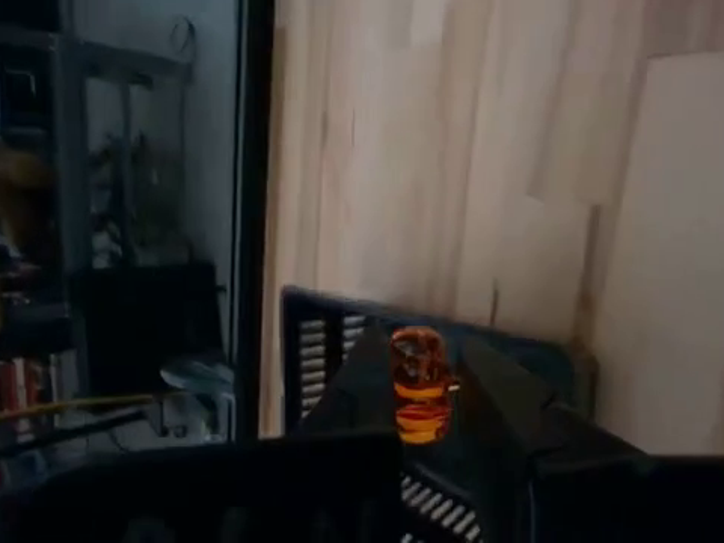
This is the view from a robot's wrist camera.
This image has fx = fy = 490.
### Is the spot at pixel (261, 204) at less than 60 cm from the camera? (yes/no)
yes

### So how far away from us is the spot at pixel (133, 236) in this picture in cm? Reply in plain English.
Somewhere near 255 cm.

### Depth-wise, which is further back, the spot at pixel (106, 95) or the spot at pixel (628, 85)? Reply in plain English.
The spot at pixel (106, 95) is more distant.

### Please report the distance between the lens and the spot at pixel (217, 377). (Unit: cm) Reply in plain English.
About 39 cm.

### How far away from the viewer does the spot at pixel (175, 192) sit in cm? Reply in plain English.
About 255 cm.

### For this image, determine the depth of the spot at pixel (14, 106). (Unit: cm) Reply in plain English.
235 cm or so.

